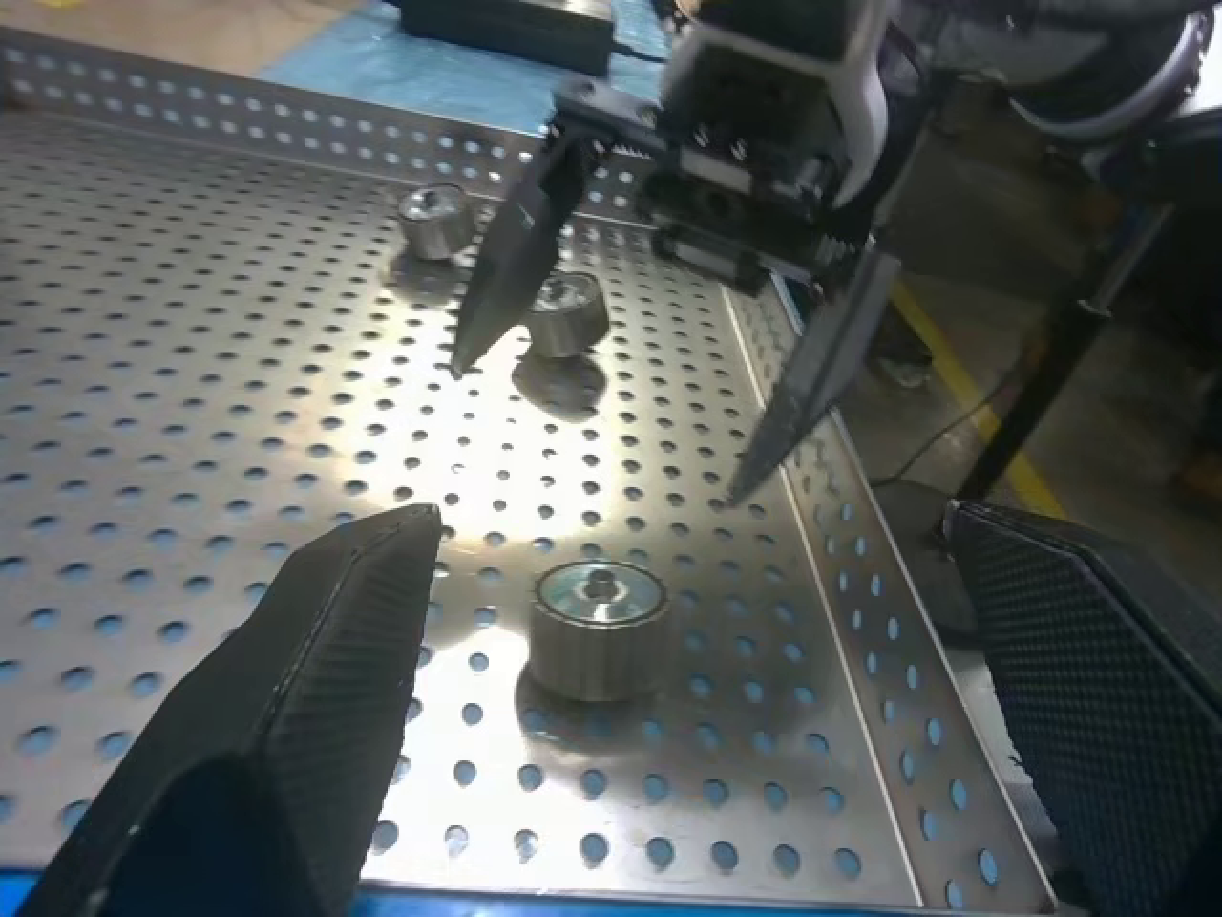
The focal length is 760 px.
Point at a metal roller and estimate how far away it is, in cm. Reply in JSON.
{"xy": [600, 640], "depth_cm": 19.5}
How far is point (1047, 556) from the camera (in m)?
0.081
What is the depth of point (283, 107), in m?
0.421
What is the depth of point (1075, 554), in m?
0.079
